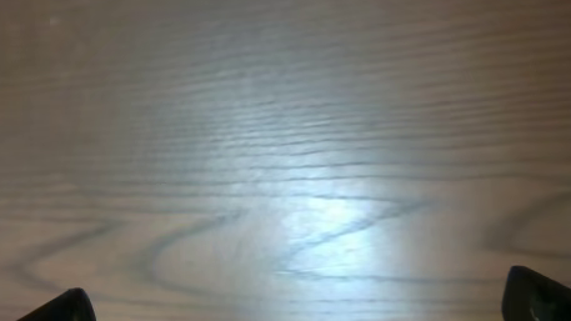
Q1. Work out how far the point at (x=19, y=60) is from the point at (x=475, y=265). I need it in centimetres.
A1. ~29.5 cm

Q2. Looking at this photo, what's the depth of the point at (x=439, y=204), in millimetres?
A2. ~238 mm

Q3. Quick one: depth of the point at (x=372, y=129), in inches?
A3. ~8.7 in

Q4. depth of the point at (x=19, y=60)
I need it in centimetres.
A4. ~22.1 cm

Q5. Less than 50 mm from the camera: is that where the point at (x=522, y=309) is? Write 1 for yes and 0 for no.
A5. 0

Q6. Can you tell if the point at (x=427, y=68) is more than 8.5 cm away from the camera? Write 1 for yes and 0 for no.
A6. 1

